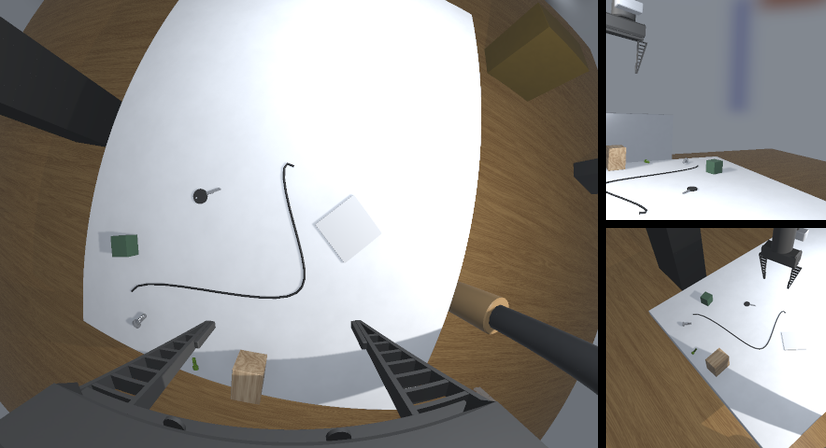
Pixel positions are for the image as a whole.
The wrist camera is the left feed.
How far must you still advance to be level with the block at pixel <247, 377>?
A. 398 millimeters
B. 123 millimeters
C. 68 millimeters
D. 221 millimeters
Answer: D.
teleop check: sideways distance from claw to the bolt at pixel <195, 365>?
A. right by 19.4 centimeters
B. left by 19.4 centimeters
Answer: B.
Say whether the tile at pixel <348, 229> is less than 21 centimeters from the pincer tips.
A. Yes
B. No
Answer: B.
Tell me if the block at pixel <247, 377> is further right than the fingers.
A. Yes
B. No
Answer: B.
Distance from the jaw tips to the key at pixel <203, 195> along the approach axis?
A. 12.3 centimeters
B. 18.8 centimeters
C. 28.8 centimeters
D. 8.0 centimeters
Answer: C.
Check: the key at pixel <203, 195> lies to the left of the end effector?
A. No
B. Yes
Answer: B.
